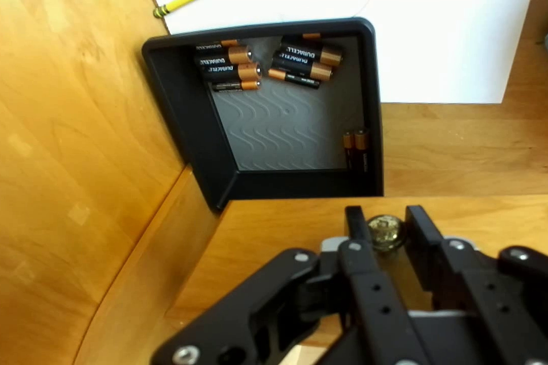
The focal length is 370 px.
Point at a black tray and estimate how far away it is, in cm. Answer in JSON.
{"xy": [292, 147], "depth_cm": 36.2}
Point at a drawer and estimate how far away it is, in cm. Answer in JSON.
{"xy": [525, 218], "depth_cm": 17.4}
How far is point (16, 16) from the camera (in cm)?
20.0
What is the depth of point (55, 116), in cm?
22.3
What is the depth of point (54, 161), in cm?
22.4
